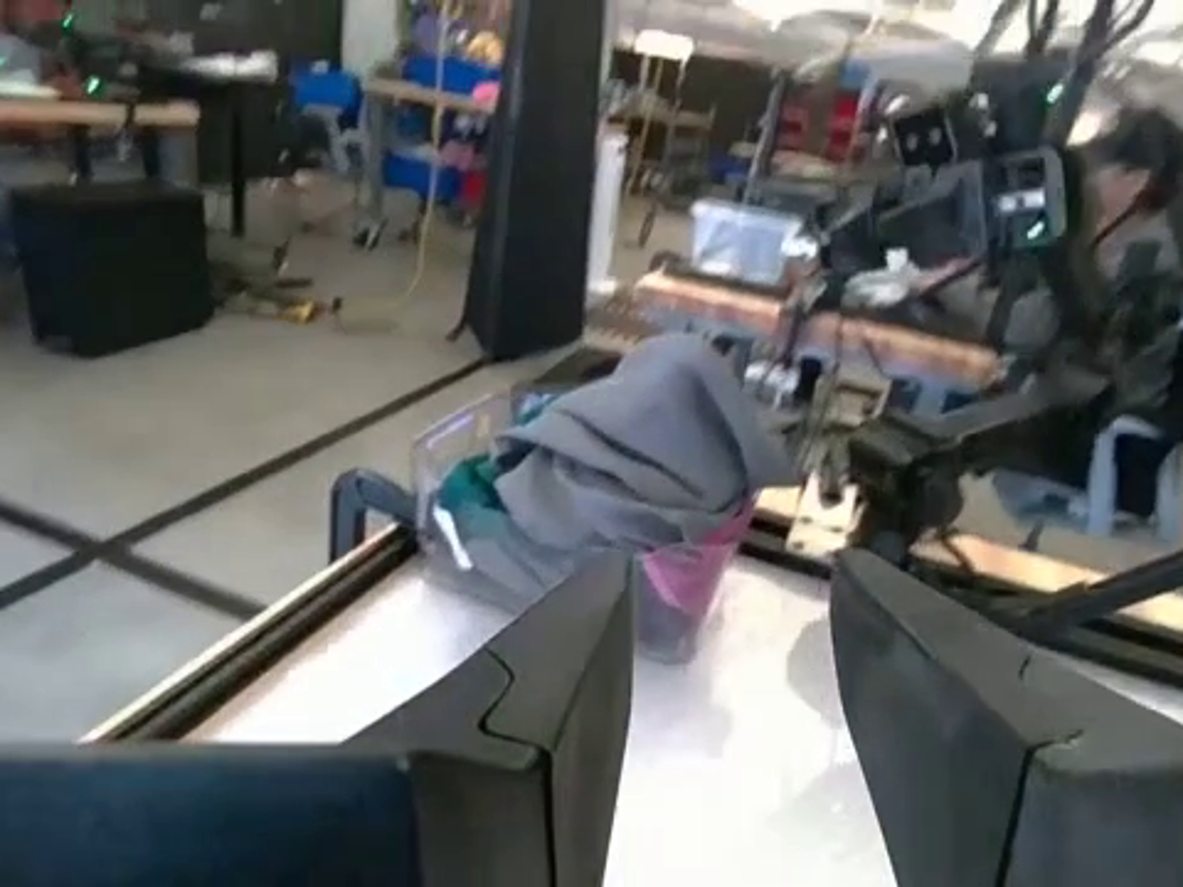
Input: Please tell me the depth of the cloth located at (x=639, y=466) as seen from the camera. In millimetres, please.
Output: about 537 millimetres
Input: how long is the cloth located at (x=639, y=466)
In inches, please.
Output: about 9.5 inches
